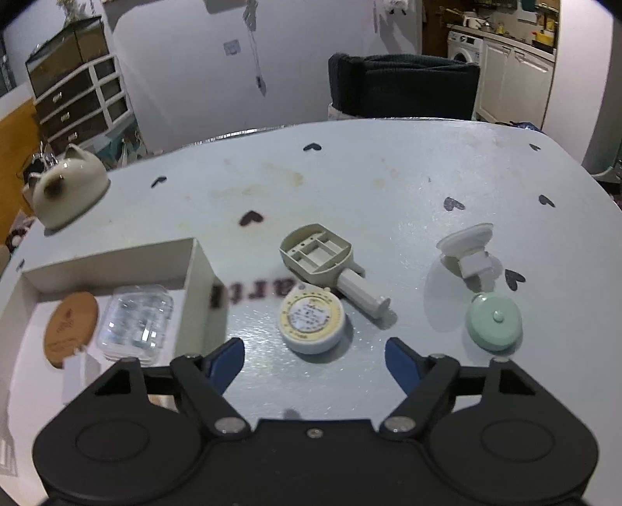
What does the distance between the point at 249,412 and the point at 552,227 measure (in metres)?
0.381

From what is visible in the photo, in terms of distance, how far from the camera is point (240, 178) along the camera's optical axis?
37.7 cm

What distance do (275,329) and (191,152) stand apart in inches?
15.66

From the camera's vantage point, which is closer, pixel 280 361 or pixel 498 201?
pixel 280 361

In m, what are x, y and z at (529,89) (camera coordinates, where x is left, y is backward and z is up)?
(-1.414, -1.252, 1.207)

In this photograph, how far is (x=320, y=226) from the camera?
10.48 inches

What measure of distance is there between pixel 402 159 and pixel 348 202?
0.126 meters

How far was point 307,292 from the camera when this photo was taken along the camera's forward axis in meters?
0.228

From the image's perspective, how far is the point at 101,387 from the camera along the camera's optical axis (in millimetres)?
62

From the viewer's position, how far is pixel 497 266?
9.56 inches

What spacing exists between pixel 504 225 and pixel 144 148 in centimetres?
129.6

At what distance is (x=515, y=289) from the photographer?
22.4 cm

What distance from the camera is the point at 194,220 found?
1.079ft

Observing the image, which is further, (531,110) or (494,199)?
(531,110)

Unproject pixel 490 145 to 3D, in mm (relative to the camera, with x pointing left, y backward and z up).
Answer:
(-290, -392, 210)

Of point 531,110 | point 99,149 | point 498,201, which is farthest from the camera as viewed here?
point 531,110

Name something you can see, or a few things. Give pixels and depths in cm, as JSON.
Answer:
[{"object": "dark chair", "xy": [402, 85], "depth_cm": 53.1}, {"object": "box", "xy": [200, 280], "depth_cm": 22.8}, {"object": "white suction cup", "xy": [467, 248], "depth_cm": 22.1}, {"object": "beige plastic holder", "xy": [322, 261], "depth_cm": 24.8}, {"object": "mint-green round case", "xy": [493, 321], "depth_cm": 19.5}, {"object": "round yellow-rimmed tape measure", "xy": [311, 321], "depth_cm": 20.9}]

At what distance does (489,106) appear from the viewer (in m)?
1.798
